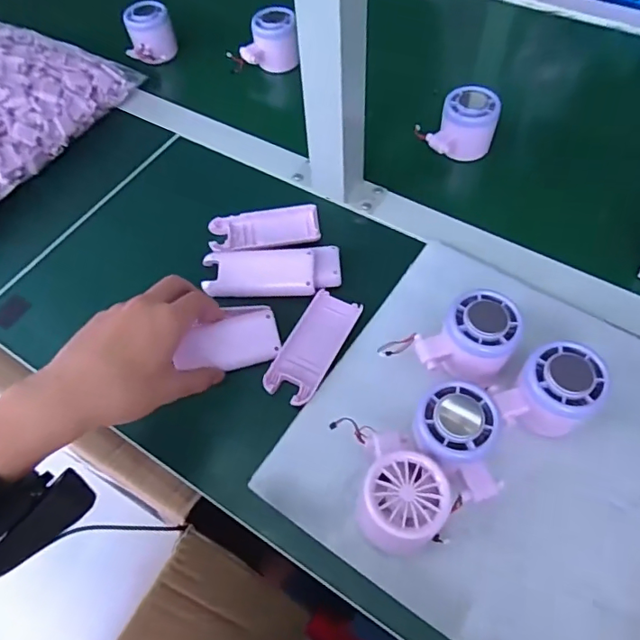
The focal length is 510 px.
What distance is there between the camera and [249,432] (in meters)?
0.414

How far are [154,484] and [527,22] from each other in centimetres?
78.2

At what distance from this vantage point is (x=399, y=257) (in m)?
0.473

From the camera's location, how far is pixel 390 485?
31.8cm

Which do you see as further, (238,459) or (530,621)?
(238,459)

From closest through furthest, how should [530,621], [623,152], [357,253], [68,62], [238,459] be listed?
[530,621]
[238,459]
[357,253]
[68,62]
[623,152]

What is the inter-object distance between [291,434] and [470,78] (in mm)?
712

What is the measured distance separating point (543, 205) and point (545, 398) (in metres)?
0.694

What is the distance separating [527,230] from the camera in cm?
96.7

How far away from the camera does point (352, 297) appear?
1.479ft

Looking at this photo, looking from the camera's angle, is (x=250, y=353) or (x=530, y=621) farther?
(x=250, y=353)

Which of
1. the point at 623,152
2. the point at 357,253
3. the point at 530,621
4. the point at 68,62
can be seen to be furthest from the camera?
the point at 623,152

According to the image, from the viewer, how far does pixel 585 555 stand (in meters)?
0.344

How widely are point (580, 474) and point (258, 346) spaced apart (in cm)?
26.3

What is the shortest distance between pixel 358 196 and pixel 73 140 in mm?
341

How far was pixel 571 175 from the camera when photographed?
89.9 cm

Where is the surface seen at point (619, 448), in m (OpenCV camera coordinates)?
(0.222, 0.095, 0.379)

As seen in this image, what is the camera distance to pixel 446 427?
0.336m

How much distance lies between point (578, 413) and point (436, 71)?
0.713 m

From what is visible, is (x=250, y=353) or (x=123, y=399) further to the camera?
(x=250, y=353)

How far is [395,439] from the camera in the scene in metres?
0.353

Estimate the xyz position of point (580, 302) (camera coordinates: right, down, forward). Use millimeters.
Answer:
(225, -15, 441)

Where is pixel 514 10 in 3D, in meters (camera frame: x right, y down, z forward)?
(0.278, -0.443, 0.733)
